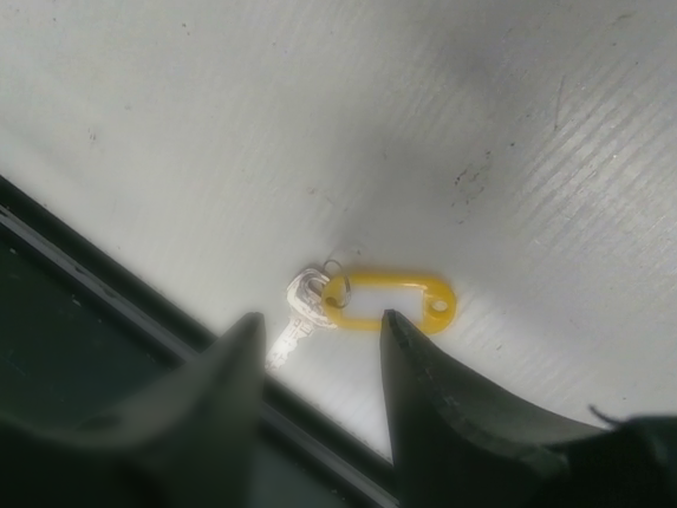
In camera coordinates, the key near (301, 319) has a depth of 20.1 centimetres.
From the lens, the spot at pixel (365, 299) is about 18.8 centimetres away.
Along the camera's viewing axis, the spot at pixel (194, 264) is 20.6 centimetres out.
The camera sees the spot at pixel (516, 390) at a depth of 18.5 centimetres.
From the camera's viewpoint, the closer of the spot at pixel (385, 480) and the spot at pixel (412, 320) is the spot at pixel (412, 320).
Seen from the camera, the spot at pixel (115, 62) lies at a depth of 18.6 centimetres.
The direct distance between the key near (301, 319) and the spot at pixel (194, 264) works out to 5.0 centimetres.
